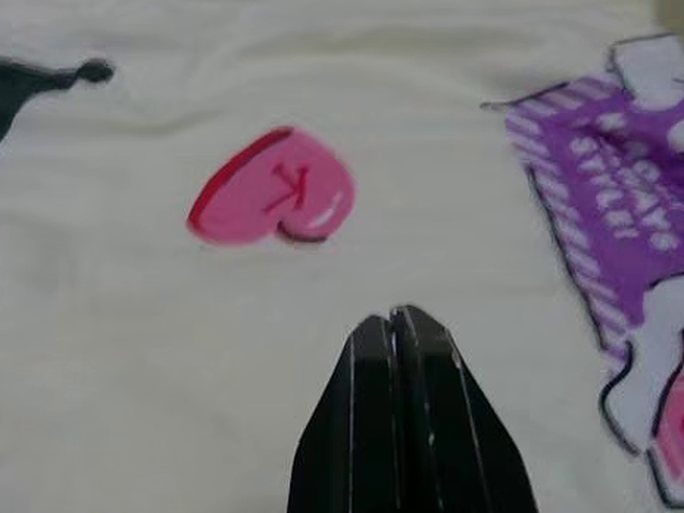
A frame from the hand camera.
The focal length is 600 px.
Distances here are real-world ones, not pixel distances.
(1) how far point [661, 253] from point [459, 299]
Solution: ~0.08 m
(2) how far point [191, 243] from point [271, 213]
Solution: ~0.04 m
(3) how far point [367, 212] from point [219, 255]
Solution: ~0.06 m
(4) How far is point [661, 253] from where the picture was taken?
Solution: ~0.23 m
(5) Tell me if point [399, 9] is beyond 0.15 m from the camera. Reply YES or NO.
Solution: YES
